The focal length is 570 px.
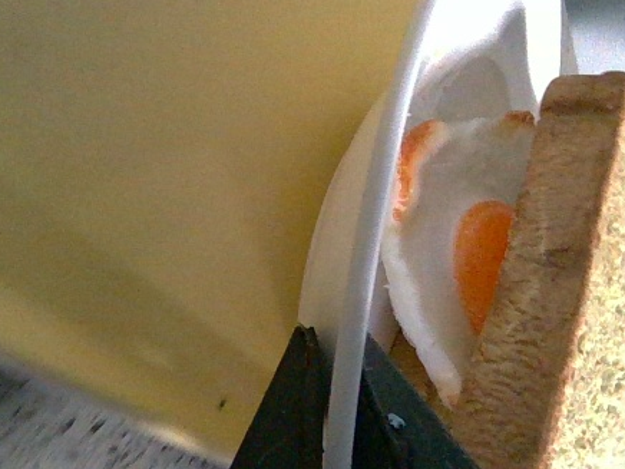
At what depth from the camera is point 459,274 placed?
13.5 cm

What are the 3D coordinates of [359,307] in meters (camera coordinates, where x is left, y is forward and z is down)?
(-0.006, 0.077, 0.010)

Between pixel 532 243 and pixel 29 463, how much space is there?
0.109 metres

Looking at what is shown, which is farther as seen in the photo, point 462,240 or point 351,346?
point 462,240

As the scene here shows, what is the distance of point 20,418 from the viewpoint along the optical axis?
91mm

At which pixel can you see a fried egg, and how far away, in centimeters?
[457, 250], 13.9 centimeters

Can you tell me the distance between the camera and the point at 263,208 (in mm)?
128

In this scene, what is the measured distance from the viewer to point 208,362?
0.387 ft

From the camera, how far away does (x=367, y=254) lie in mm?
75

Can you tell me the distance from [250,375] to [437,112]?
0.285 ft

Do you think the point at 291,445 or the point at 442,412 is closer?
the point at 291,445

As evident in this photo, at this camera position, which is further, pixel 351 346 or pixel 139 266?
pixel 139 266

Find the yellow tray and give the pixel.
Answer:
(105, 89)

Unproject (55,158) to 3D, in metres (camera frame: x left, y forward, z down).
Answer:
(0.040, 0.085, -0.012)

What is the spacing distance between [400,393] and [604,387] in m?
0.077

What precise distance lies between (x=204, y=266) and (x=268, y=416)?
0.045m

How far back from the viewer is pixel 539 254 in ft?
0.415

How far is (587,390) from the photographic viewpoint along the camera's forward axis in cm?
12.5

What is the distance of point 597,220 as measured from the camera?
0.409 ft
